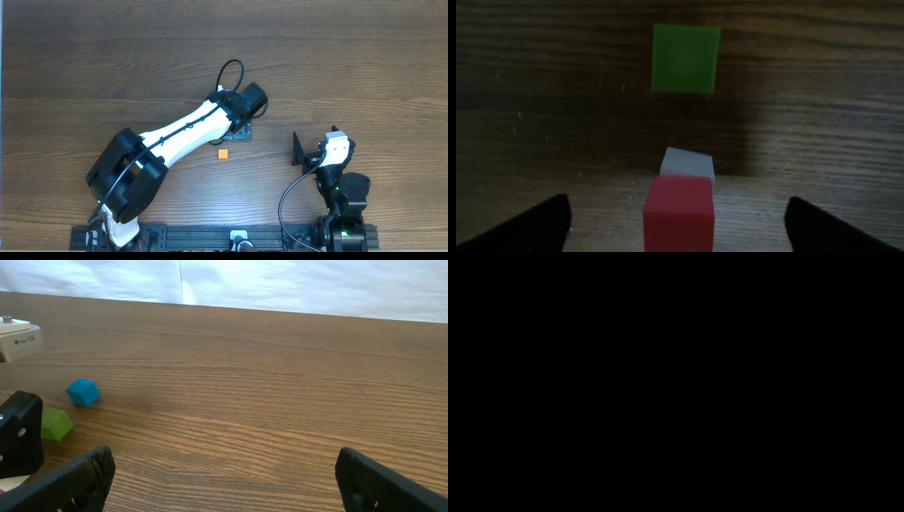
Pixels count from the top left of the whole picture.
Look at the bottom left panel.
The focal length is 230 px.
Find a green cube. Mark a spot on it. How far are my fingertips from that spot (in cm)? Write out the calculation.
Where the fingertips would meet: at (223, 458), depth ≈ 9.9 cm
Green cube: at (57, 424), depth ≈ 26.5 cm
Forward = object depth - fingertip depth = 26.5 - 9.9 = 16.6 cm
Right of the fingertips ≈ -19.4 cm
Down from the fingertips ≈ 1.2 cm
Distance = sqrt(forward^2 + right^2 + down^2) = sqrt(16.6^2 + (-19.4)^2 + 1.2^2) = 25.6 cm
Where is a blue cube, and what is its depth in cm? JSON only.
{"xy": [83, 391], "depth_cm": 30.3}
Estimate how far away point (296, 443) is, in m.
0.272
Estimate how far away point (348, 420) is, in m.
0.298
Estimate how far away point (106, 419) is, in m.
0.298
